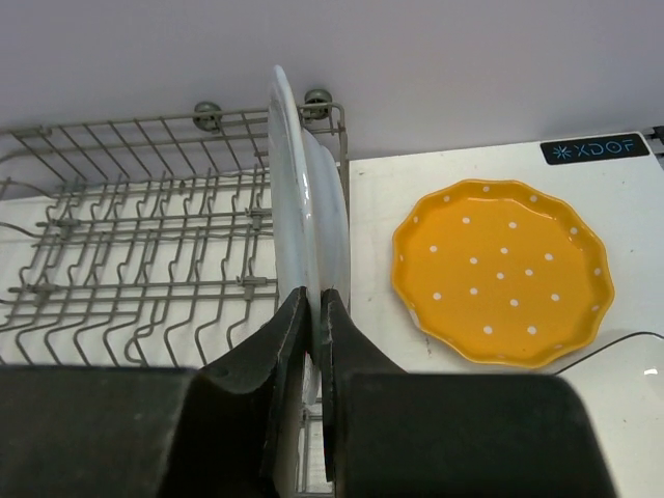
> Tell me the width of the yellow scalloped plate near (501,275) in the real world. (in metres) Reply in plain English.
The width of the yellow scalloped plate near (501,275) is 0.19 metres.
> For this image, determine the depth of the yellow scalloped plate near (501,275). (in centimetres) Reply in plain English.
The z-distance from the camera to the yellow scalloped plate near (501,275) is 38 centimetres.
